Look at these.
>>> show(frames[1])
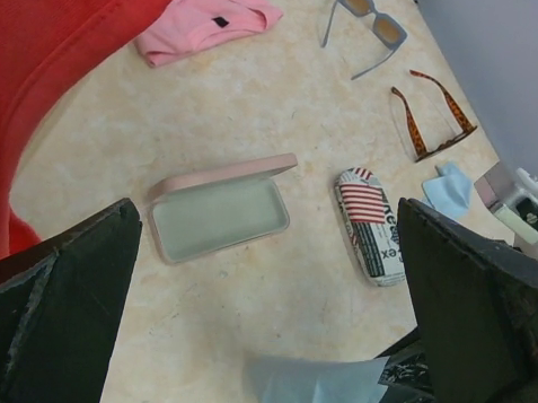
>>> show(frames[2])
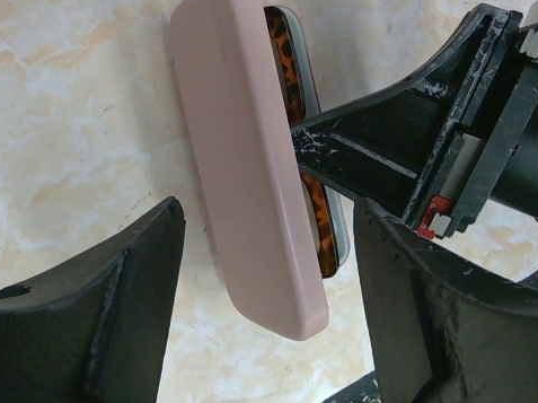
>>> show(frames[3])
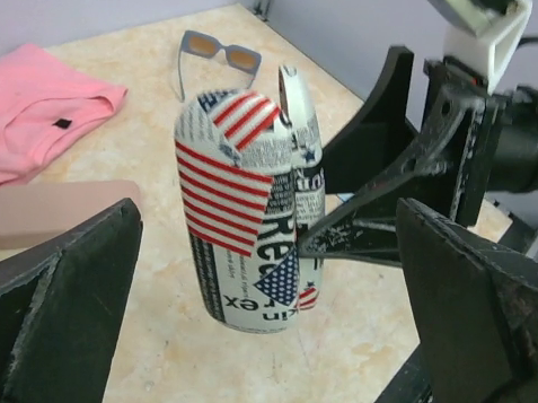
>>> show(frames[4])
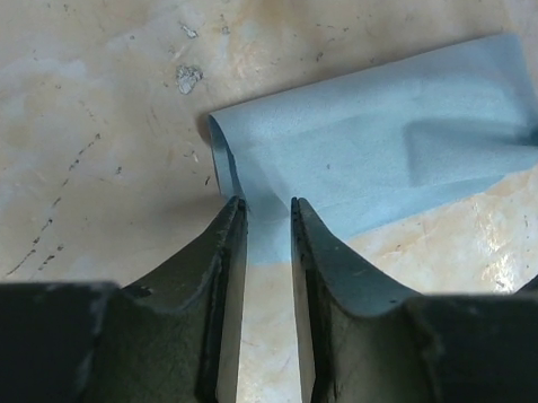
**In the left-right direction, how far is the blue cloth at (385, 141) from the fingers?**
Should be 4.4 centimeters right.

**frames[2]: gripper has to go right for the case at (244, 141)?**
no

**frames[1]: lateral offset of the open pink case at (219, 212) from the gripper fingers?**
5.8 centimeters left, more or less.

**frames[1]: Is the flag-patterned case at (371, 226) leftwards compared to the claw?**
no

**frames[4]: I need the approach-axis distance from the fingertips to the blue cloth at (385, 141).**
That'd be 3.0 centimeters.

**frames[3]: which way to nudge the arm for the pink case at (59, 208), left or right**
Left, judging by the image.

